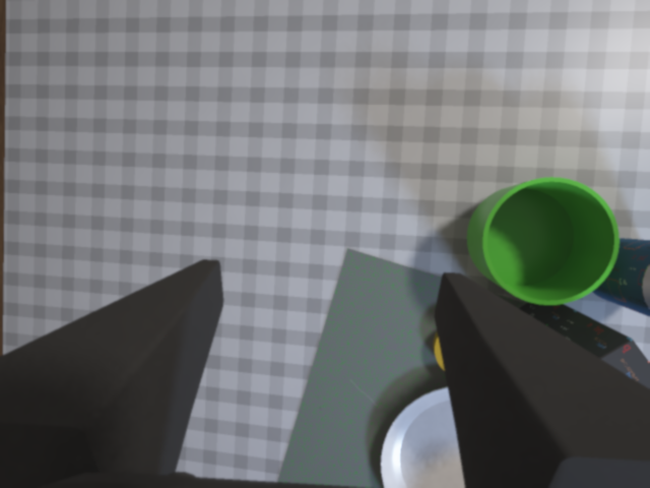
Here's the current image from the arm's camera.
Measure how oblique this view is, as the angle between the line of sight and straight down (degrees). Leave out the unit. 10
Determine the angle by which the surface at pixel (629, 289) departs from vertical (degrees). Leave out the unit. 0
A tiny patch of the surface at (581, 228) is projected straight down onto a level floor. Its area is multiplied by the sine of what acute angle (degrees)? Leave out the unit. 0
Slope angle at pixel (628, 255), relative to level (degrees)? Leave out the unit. 90
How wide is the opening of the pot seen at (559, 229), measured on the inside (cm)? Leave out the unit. 10.3
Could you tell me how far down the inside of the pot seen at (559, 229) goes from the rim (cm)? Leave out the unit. 8.7
